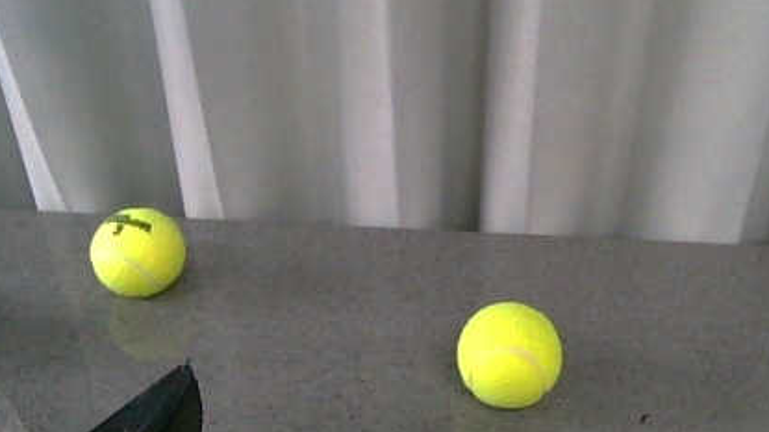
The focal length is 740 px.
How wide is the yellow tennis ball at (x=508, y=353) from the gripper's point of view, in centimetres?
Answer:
around 6.4 centimeters
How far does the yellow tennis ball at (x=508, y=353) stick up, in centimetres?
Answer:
around 6.3 centimeters
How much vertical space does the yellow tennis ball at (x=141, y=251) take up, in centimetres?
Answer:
around 6.5 centimeters
